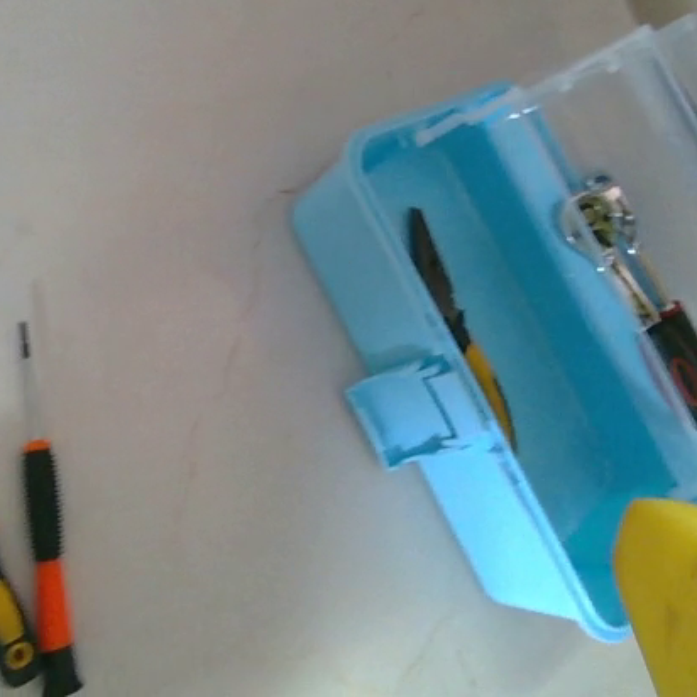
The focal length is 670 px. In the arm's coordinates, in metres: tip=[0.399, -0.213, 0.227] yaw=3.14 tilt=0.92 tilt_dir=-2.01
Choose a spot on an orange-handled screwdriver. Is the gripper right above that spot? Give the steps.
Orange-handled screwdriver: pixel (43, 562)
Spot straight below the gripper: (36, 538)
Offset right in the picture ≈ 0.004 m
Offset up in the picture ≈ -0.009 m
Picture right, in the arm's axes = (cos(yaw), sin(yaw)) = (cos(3.14), sin(3.14)) = (-1.000, 0.002)
Picture up, in the arm's axes = (-sin(yaw), cos(yaw)) = (-0.002, -1.000)
Move = offset right × picture right + offset up × picture up = 0.004 × (-1.000, 0.002) + (-0.009) × (-0.002, -1.000) = (-0.004, 0.009) m
Target = tip + move = (0.399, -0.213) + (-0.004, 0.009) = (0.395, -0.204) m
Length of the move = √((-0.004)² + 0.009²) = 0.010 m
Lined up (within 0.02 m)? 0.010 < 0.02, so yes
